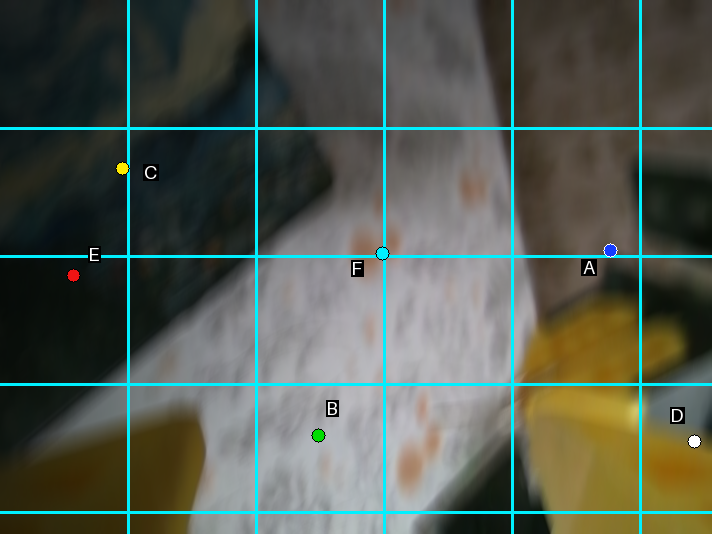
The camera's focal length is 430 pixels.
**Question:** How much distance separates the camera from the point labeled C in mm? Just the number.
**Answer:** 169

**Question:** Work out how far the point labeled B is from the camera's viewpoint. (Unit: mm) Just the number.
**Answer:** 330

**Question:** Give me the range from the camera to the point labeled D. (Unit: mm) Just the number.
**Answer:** 74

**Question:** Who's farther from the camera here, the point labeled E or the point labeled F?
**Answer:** point labeled F

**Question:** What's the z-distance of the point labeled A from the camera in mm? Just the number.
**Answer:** 620

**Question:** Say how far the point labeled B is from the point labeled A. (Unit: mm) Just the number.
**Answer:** 511

